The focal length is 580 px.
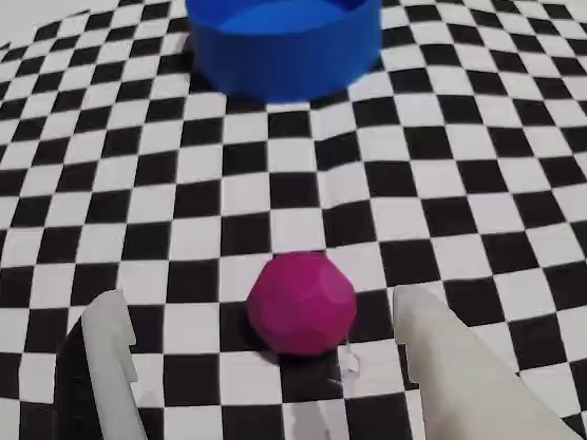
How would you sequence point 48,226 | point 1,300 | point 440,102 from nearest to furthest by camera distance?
1. point 1,300
2. point 48,226
3. point 440,102

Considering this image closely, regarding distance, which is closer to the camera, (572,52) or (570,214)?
(570,214)

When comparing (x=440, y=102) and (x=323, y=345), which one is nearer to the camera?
(x=323, y=345)

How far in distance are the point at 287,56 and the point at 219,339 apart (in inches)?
4.99

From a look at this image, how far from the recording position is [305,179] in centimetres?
23.8

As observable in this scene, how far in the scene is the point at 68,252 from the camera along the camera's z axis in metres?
0.221

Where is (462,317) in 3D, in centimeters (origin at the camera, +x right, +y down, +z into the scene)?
(5.8, 3.4, 19.2)

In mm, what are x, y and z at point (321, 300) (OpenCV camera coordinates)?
(8, 23, 168)

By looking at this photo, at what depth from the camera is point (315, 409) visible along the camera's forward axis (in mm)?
176

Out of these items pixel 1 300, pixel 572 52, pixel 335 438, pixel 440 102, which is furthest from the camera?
pixel 572 52

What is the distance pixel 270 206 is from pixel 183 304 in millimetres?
54

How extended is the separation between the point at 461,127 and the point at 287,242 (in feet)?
0.323

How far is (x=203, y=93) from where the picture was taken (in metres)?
0.280

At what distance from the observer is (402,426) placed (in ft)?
0.559

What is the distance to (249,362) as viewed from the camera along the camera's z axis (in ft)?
0.618

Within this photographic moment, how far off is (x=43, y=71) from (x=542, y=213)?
0.932 ft

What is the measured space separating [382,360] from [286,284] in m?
0.044

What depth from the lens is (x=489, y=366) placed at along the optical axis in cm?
8.0

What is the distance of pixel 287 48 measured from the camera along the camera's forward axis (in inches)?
9.58

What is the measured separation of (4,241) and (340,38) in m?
0.177

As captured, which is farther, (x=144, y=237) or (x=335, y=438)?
(x=144, y=237)

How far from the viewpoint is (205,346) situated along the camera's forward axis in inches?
7.59

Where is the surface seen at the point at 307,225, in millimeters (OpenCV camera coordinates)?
(5, 2, 223)
